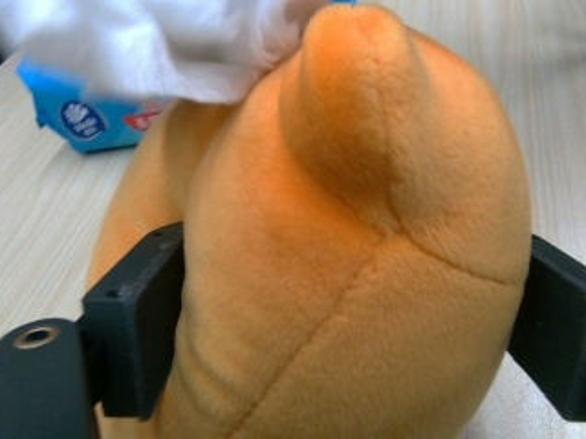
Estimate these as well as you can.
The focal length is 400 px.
I want to know how far the plush toy at pixel (345, 256) is from the camera. Give it in millimeters. Tell me briefly.
Answer:
56 mm from the camera.
depth of the surface at (189, 339)
Give it in millimeters. Tell me briefly.
Answer:
The surface at (189, 339) sits about 70 mm away.
Which object lies further away from the lens, the surface at (81, 189) or the surface at (566, 39)? Tell me briefly.
Answer:
It's the surface at (81, 189).
